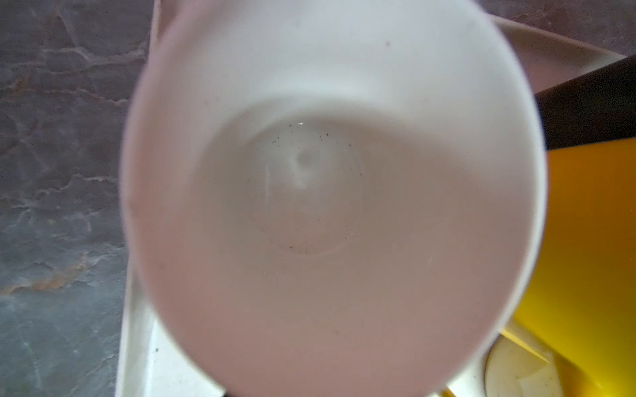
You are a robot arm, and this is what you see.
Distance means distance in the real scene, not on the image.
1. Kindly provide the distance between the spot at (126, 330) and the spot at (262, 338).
0.084 meters
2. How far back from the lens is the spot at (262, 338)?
0.066 meters
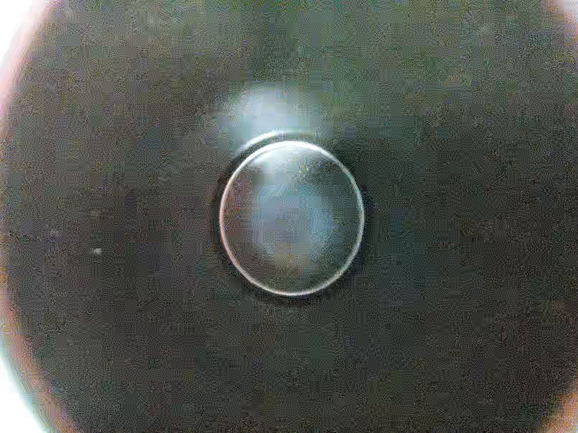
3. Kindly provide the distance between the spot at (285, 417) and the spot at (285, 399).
0.005 meters
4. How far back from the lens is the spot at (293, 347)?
0.085 meters
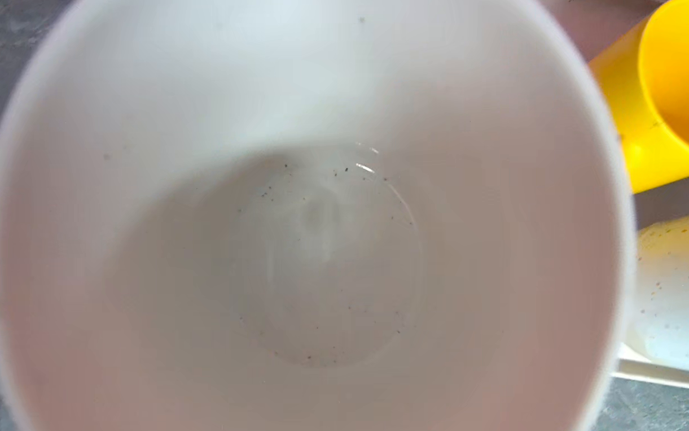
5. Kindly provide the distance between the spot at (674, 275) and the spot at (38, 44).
0.397 meters
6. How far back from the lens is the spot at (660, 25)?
0.201 meters
